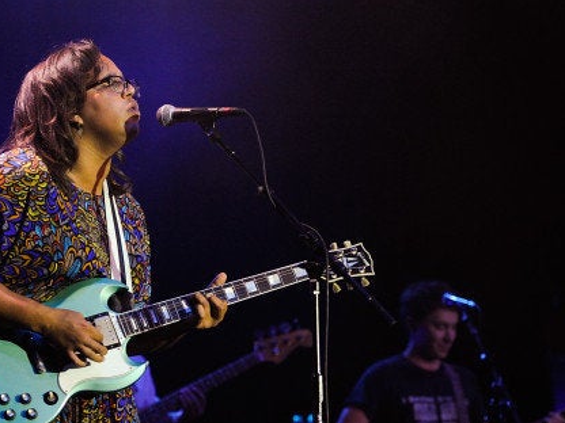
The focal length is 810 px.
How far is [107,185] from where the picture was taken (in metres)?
3.47

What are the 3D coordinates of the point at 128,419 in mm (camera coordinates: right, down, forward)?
(-571, 773, 2967)

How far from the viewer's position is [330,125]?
746 cm

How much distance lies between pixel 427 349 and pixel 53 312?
4188 millimetres

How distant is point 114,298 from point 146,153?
415 centimetres

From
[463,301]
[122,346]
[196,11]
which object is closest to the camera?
[122,346]

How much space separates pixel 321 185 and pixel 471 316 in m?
2.18

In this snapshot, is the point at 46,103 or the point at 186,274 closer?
the point at 46,103

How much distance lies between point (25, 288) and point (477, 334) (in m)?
3.59

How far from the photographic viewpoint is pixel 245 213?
24.6 ft

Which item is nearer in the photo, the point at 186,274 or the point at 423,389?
the point at 423,389

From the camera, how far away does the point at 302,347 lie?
769 cm

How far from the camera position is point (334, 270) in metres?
3.29

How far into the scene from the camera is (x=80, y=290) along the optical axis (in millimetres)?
2894

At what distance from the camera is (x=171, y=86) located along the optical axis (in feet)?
22.4

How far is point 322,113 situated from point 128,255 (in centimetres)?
431

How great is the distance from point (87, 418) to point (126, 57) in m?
4.44

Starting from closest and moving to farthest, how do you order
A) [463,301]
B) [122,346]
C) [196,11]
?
[122,346], [463,301], [196,11]

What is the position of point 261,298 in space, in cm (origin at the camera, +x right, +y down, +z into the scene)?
(-20, 85, 780)

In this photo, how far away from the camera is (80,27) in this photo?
21.1 ft

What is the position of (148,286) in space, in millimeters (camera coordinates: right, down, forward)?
(-573, 323, 3432)

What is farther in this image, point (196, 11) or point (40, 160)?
point (196, 11)

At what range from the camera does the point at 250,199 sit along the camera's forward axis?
750cm
